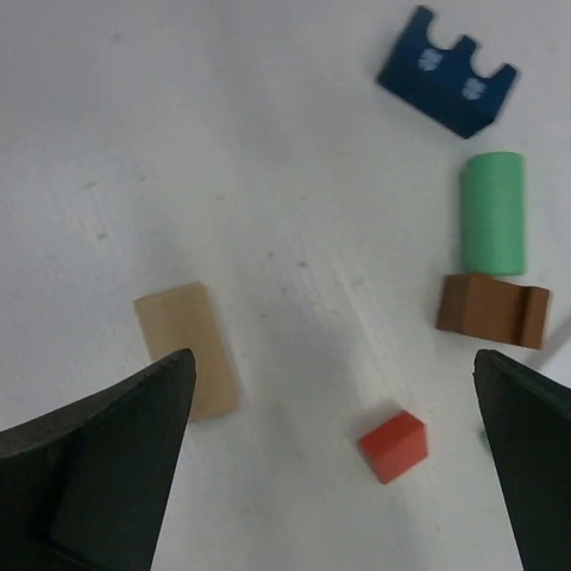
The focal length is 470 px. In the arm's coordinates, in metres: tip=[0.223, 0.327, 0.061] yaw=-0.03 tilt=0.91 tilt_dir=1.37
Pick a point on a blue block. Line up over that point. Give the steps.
Blue block: at (437, 80)
Spot straight below the gripper: (303, 331)
Offset right in the image ≈ 0.058 m
Offset up in the image ≈ 0.120 m
Image right, in the arm's axes = (cos(yaw), sin(yaw)) = (cos(-0.03), sin(-0.03)) = (1.000, -0.030)
Image up, in the arm's axes = (-sin(yaw), cos(yaw)) = (0.030, 1.000)
Move = offset right × image right + offset up × image up = 0.058 × (1.000, -0.030) + 0.120 × (0.030, 1.000) = (0.062, 0.118) m
New position = tip + move = (0.223, 0.327) + (0.062, 0.118) = (0.285, 0.445) m
Distance to move = √(0.062² + 0.118²) = 0.133 m
Lined up before the move (within 0.02 m)? 0.133 ≥ 0.02, so no
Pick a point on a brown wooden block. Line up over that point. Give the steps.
Brown wooden block: at (175, 318)
Spot straight below the gripper: (303, 331)
Offset right in the image ≈ -0.058 m
Offset up in the image ≈ 0.007 m
Image right, in the arm's axes = (cos(yaw), sin(yaw)) = (cos(-0.03), sin(-0.03)) = (1.000, -0.030)
Image up, in the arm's axes = (-sin(yaw), cos(yaw)) = (0.030, 1.000)
Move = offset right × image right + offset up × image up = -0.058 × (1.000, -0.030) + 0.007 × (0.030, 1.000) = (-0.058, 0.009) m
New position = tip + move = (0.223, 0.327) + (-0.058, 0.009) = (0.165, 0.336) m
Distance to move = √((-0.058)² + 0.009²) = 0.059 m
Lined up before the move (within 0.02 m)? 0.059 ≥ 0.02, so no
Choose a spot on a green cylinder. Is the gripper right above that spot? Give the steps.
Green cylinder: at (493, 179)
Spot straight below the gripper: (303, 331)
Offset right in the image ≈ 0.089 m
Offset up in the image ≈ 0.075 m
Image right, in the arm's axes = (cos(yaw), sin(yaw)) = (cos(-0.03), sin(-0.03)) = (1.000, -0.030)
Image up, in the arm's axes = (-sin(yaw), cos(yaw)) = (0.030, 1.000)
Move = offset right × image right + offset up × image up = 0.089 × (1.000, -0.030) + 0.075 × (0.030, 1.000) = (0.091, 0.072) m
New position = tip + move = (0.223, 0.327) + (0.091, 0.072) = (0.314, 0.399) m
Distance to move = √(0.091² + 0.072²) = 0.116 m
Lined up (within 0.02 m)? 0.116 ≥ 0.02, so no
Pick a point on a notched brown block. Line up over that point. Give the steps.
Notched brown block: at (482, 306)
Spot straight below the gripper: (303, 331)
Offset right in the image ≈ 0.081 m
Offset up in the image ≈ 0.012 m
Image right, in the arm's axes = (cos(yaw), sin(yaw)) = (cos(-0.03), sin(-0.03)) = (1.000, -0.030)
Image up, in the arm's axes = (-sin(yaw), cos(yaw)) = (0.030, 1.000)
Move = offset right × image right + offset up × image up = 0.081 × (1.000, -0.030) + 0.012 × (0.030, 1.000) = (0.081, 0.010) m
New position = tip + move = (0.223, 0.327) + (0.081, 0.010) = (0.304, 0.337) m
Distance to move = √(0.081² + 0.010²) = 0.082 m
Lined up before the move (within 0.02 m)? 0.082 ≥ 0.02, so no
